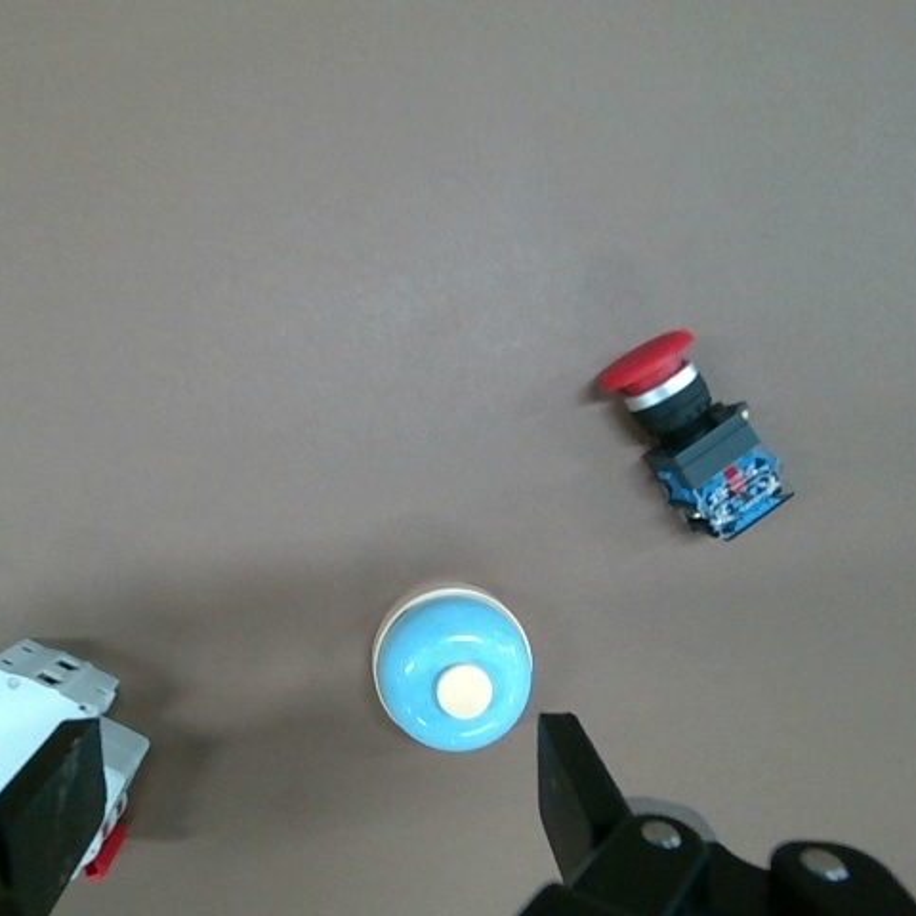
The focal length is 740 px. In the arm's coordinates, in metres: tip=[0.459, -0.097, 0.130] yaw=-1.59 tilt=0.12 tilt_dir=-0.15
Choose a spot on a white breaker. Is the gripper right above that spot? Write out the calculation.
White breaker: at (27, 687)
Spot straight below the gripper: (334, 606)
Offset right in the image: about -0.111 m
Offset up in the image: about -0.021 m
Image right, in the arm's axes = (cos(yaw), sin(yaw)) = (cos(-1.59), sin(-1.59)) = (-0.019, -1.000)
Image up, in the arm's axes = (-sin(yaw), cos(yaw)) = (1.000, -0.019)
Move = offset right * image right + offset up * image up = -0.111 * (-0.019, -1.000) + (-0.021) * (1.000, -0.019) = (-0.019, 0.111) m
Goal = tip + move = (0.459, -0.097) + (-0.019, 0.111) = (0.440, 0.014) m
Length of the move = sqrt((-0.019)^2 + 0.111^2) = 0.113 m
Lined up (within 0.02 m)? 0.113 >= 0.02, so no
